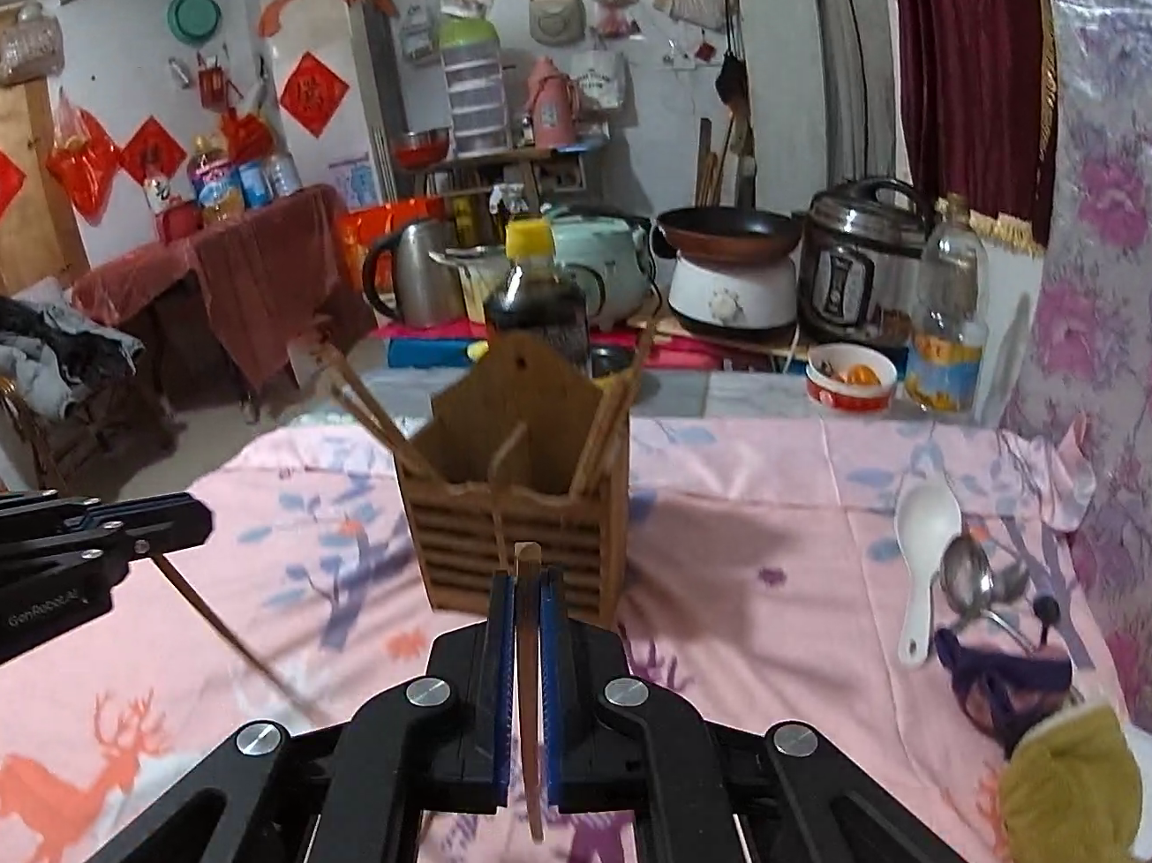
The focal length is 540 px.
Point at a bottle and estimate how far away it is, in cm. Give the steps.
Position in the image: (539, 299)
Endpoints: (490, 295), (584, 295)
Apparent span = 584 - 490 = 94 px
Physical span ≈ 6.6 cm
Distance = focal length × physical span / apparent span = 540 × 6.6 / 94 = 37.9 cm
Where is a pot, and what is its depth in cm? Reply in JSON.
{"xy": [859, 264], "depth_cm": 68.5}
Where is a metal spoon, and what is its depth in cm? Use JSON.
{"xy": [971, 586], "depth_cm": 31.7}
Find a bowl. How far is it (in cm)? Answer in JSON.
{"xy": [829, 391], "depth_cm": 56.4}
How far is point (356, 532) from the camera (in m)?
0.496
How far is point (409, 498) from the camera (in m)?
0.365
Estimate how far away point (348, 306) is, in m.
2.207
